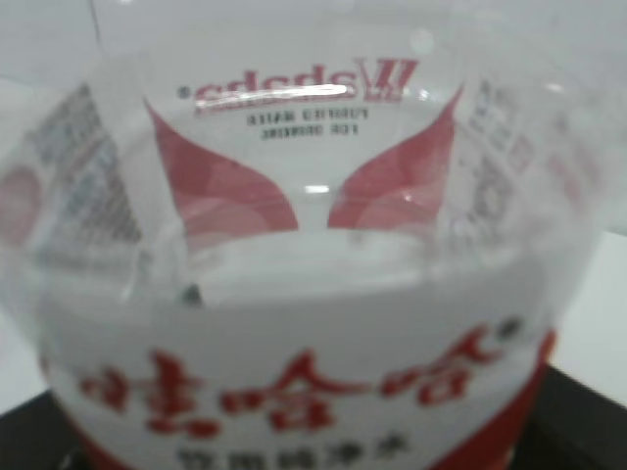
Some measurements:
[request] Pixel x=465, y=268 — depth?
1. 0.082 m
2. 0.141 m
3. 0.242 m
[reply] 3
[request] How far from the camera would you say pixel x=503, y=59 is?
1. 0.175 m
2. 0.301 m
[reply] 2
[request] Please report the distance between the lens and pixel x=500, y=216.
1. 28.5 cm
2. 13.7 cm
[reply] 1
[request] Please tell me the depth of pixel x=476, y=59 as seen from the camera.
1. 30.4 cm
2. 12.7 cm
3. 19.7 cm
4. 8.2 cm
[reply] 1
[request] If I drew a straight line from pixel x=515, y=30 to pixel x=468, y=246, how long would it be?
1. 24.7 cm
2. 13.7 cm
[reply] 2
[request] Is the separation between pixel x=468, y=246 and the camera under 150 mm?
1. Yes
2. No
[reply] 2
